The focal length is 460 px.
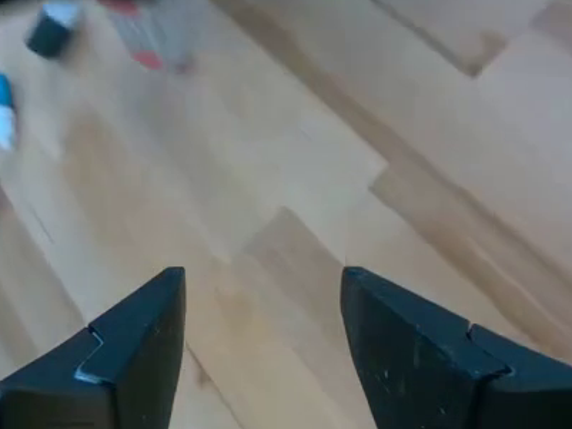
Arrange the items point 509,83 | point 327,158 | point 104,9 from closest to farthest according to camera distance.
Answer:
point 509,83
point 327,158
point 104,9

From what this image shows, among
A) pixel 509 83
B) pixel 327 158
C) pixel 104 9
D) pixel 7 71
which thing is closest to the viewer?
pixel 509 83

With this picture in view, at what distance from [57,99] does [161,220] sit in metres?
0.106

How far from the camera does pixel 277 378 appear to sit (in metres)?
0.212

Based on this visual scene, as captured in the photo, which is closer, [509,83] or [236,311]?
[509,83]

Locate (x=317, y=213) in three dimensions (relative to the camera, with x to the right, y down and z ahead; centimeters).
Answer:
(1.3, -0.1, 20.6)

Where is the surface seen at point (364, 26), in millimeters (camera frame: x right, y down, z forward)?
(32, -79, 200)

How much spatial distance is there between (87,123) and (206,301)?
0.410ft

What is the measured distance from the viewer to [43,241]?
0.267m

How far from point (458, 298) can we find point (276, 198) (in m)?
0.085

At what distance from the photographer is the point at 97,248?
0.251m

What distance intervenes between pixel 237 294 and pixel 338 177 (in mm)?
72

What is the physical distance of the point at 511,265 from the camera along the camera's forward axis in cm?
18.0

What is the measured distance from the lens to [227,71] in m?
0.223

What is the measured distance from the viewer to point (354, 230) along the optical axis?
0.200 metres

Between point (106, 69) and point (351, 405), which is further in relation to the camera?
point (106, 69)

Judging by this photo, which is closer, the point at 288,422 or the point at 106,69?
the point at 288,422

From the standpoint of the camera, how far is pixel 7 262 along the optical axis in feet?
0.914

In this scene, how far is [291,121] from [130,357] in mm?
162

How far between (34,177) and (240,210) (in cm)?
14.4

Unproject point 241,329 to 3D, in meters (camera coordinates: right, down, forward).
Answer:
(-0.022, 0.055, 0.219)

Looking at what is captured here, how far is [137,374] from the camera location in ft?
0.213

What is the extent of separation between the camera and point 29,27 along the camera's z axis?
273 mm
